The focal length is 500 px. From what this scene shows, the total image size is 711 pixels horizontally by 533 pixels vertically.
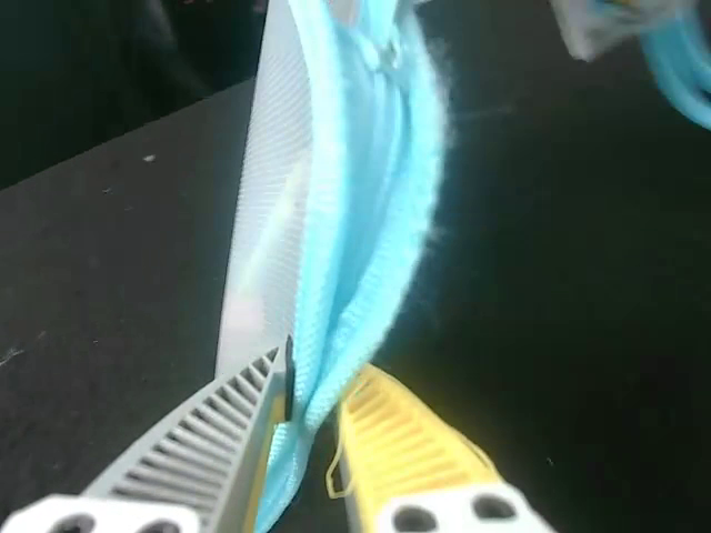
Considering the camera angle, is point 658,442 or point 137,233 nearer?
point 658,442

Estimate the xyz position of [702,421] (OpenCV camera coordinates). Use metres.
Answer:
(0.154, 0.069, 0.216)

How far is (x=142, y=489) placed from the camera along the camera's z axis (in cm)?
7.9

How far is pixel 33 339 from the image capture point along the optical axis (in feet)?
1.135

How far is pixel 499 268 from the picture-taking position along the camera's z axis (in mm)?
284

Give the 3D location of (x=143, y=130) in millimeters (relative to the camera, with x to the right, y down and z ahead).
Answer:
(-180, -117, 459)

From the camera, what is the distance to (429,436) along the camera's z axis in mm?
94

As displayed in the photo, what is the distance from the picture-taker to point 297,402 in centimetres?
12.3

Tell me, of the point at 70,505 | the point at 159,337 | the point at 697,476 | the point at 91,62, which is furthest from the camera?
the point at 91,62

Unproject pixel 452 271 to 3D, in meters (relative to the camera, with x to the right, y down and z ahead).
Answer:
(0.063, 0.007, 0.292)

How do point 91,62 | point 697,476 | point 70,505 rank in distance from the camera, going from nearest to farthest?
1. point 70,505
2. point 697,476
3. point 91,62

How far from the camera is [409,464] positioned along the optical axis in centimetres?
8.7

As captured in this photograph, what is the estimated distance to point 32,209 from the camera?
0.434m

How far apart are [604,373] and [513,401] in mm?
44

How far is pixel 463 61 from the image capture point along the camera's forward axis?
0.399 metres

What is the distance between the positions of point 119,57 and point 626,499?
0.655 metres

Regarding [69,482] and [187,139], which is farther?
[187,139]

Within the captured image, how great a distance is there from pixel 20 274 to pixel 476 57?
0.391m

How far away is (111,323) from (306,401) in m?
0.258

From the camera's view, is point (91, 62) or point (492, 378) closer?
point (492, 378)

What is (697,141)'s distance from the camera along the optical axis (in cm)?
30.1

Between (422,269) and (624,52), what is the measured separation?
222mm

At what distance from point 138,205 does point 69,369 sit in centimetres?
13.6
